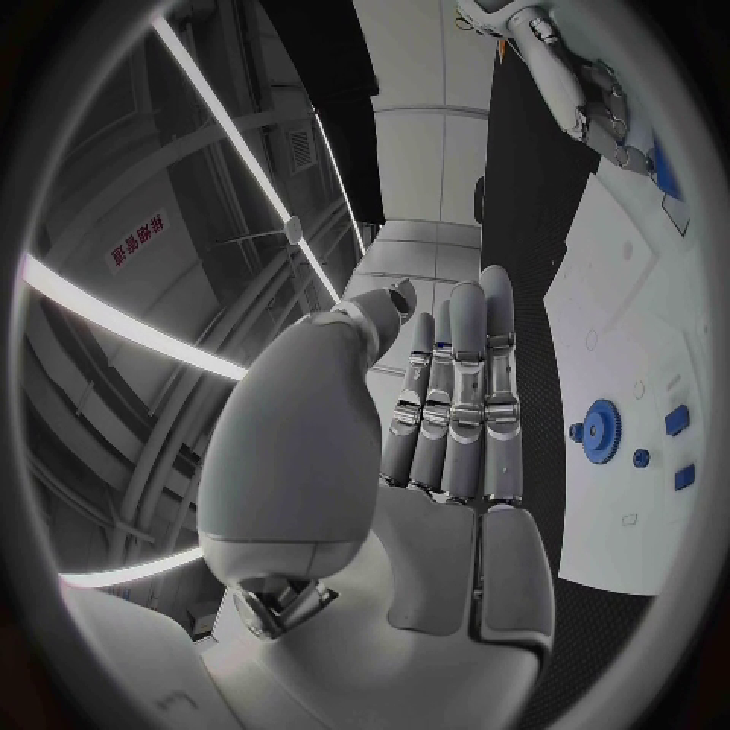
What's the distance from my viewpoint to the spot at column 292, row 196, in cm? Around 322.0 cm.
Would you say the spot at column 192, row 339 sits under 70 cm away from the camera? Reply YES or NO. NO.
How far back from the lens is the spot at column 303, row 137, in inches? The spot at column 303, row 137 sits about 104.4 in away.
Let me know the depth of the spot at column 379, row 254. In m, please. It's 2.055 m away.
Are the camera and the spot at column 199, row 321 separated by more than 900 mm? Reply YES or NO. YES.
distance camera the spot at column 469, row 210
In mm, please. Roughly 1321 mm from the viewpoint.
